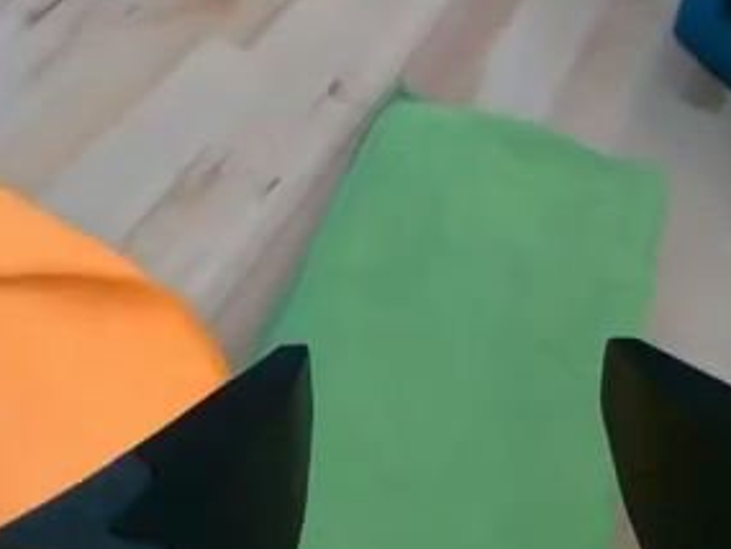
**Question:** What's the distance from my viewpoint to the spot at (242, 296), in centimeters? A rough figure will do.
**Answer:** 35 centimeters

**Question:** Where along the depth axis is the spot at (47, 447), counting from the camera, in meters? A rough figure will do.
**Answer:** 0.29 meters

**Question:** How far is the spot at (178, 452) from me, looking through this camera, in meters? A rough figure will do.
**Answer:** 0.07 meters

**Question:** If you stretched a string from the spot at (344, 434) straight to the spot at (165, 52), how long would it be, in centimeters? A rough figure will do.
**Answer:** 23 centimeters

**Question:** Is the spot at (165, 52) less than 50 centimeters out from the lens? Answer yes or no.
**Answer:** yes

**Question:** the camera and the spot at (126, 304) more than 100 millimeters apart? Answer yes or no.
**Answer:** yes

